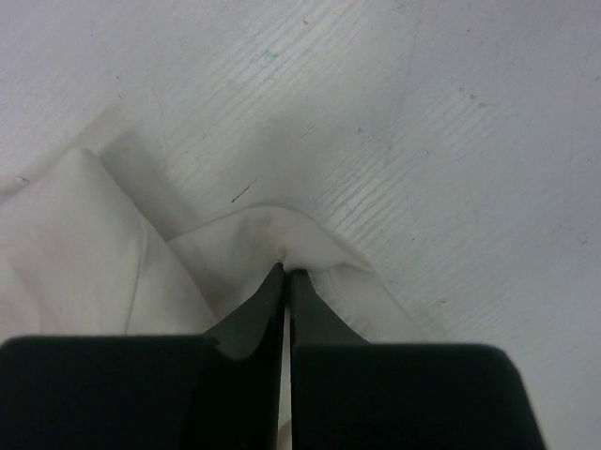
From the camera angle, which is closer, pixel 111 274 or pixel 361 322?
pixel 111 274

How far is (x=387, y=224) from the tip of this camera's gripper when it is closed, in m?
0.049

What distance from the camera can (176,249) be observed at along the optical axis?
14.6 cm

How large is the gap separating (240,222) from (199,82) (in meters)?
0.054

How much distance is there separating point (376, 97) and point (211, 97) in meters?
0.061

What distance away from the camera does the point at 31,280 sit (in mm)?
141

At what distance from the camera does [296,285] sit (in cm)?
11.6

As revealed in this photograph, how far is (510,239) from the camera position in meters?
0.154

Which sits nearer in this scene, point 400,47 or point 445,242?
point 400,47

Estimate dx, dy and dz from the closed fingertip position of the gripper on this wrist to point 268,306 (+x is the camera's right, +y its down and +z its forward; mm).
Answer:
(-2, -3, -50)

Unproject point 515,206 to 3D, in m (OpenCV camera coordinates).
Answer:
(0.086, -0.009, 0.150)

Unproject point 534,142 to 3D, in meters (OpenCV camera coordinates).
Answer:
(0.090, -0.034, 0.143)

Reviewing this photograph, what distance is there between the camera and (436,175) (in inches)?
5.71

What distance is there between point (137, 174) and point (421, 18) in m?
0.119

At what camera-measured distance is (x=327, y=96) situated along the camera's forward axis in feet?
0.443

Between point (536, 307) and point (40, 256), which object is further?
point (536, 307)

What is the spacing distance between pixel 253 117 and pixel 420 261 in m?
0.089

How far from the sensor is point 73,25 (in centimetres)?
12.5

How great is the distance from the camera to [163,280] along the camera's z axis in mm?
130

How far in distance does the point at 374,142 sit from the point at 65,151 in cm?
11.7

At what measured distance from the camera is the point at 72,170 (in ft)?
0.417

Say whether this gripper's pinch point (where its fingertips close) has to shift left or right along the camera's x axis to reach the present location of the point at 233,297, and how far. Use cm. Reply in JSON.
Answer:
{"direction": "left", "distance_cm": 2.2}

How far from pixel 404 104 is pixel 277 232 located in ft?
0.226

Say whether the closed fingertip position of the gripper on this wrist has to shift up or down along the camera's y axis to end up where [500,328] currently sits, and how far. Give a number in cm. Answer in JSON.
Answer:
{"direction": "down", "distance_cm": 2.1}

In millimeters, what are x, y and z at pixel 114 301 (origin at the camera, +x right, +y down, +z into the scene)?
(-70, 27, 132)
